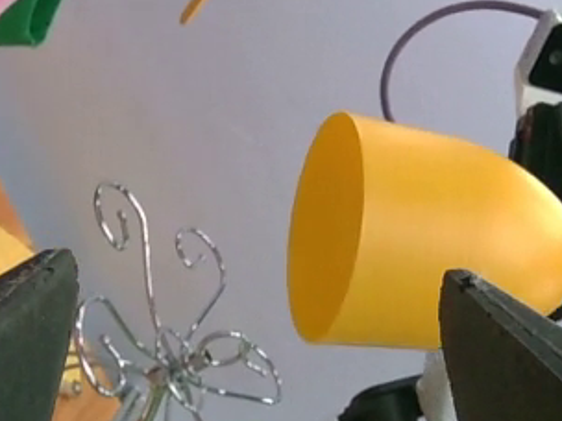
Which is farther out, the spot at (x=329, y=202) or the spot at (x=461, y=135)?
the spot at (x=461, y=135)
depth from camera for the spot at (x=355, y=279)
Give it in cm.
about 23.1 centimetres
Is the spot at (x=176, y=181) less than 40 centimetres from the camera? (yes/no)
no
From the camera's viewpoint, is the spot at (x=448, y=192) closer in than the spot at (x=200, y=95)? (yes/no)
yes
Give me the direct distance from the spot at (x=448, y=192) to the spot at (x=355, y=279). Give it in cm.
about 4.3 centimetres
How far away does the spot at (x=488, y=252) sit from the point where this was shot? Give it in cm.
about 24.2 centimetres
